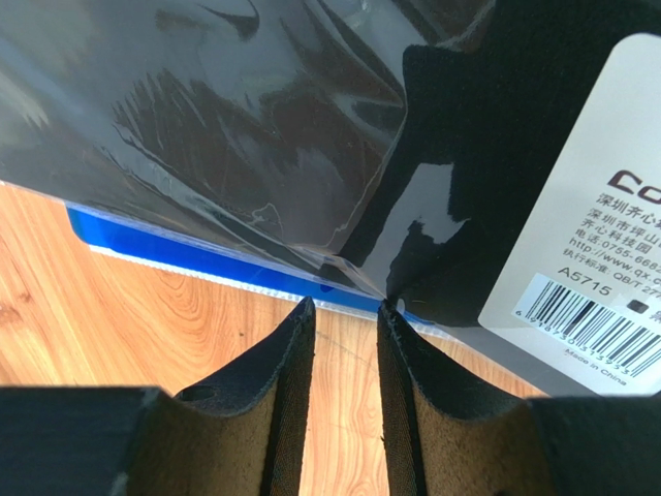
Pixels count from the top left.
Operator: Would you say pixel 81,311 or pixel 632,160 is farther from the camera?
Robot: Pixel 81,311
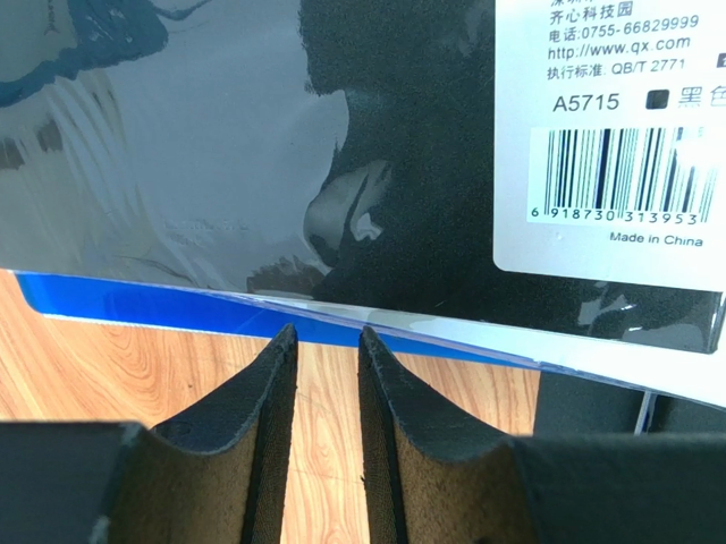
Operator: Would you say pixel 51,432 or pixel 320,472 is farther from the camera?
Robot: Pixel 320,472
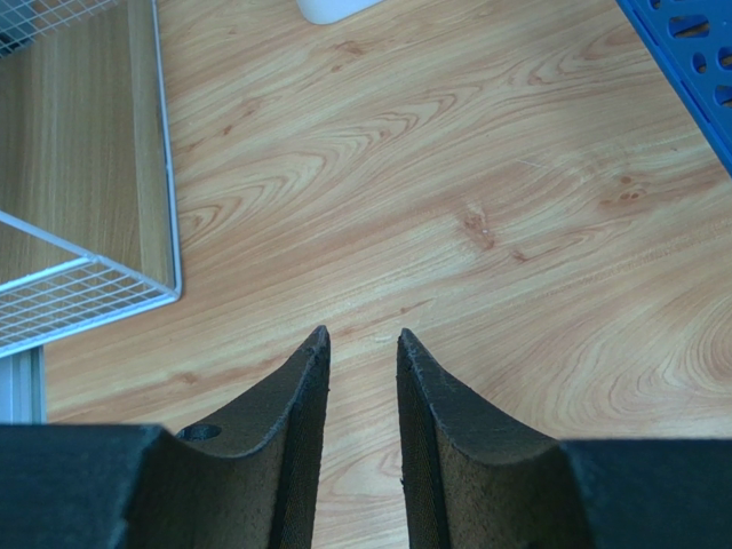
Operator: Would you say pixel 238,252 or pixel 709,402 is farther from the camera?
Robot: Pixel 238,252
